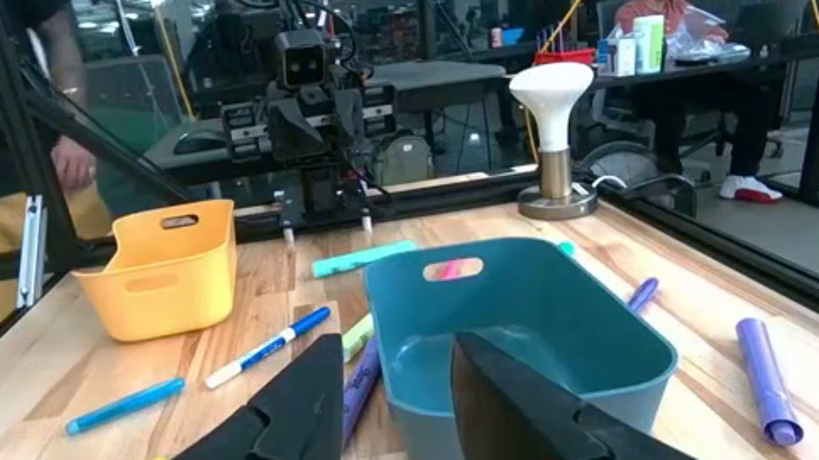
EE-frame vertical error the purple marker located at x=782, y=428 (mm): 137 down
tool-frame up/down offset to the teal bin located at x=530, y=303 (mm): 121 down
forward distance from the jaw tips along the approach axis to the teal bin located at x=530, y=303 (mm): 284
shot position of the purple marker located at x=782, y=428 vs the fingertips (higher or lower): lower
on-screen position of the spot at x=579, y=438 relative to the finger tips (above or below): below
